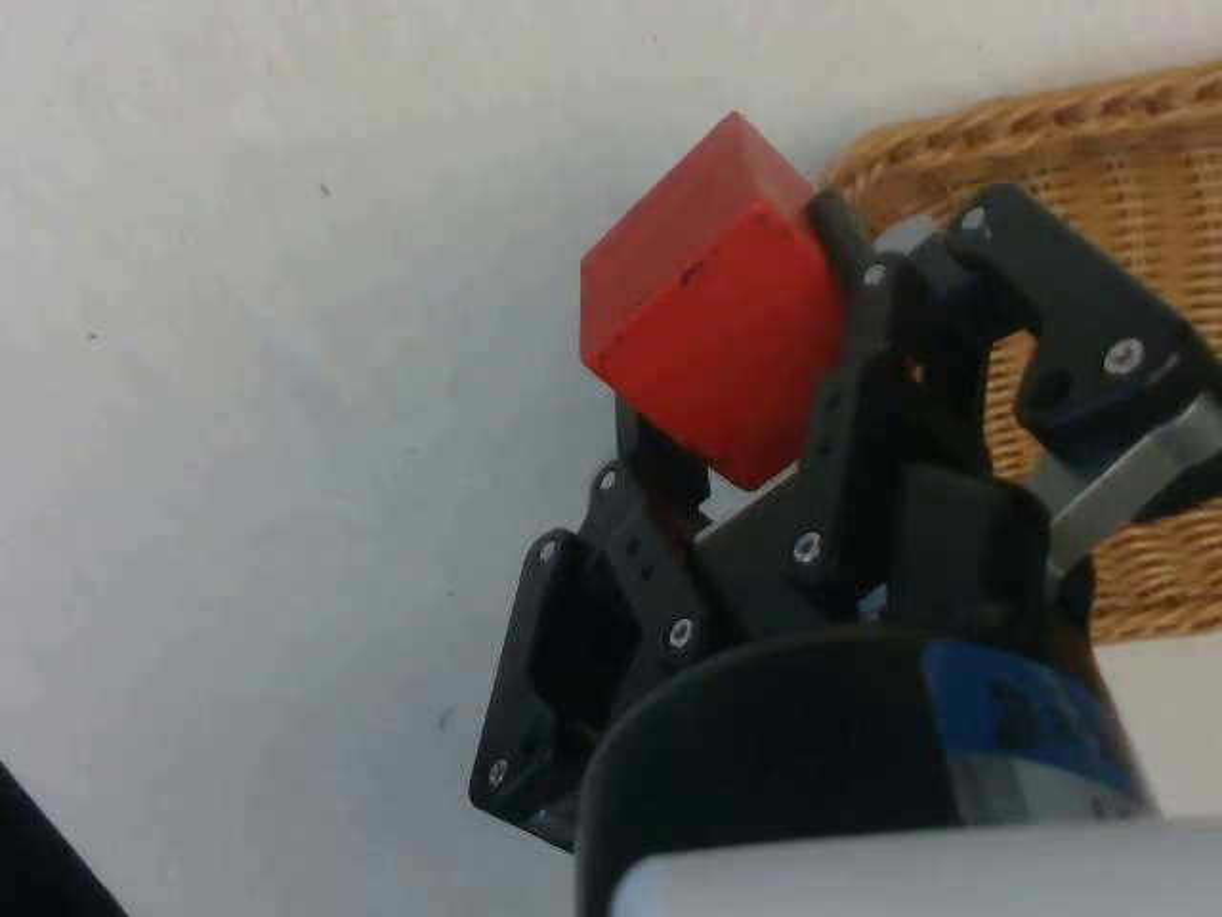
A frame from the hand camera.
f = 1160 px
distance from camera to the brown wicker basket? 37.6 centimetres
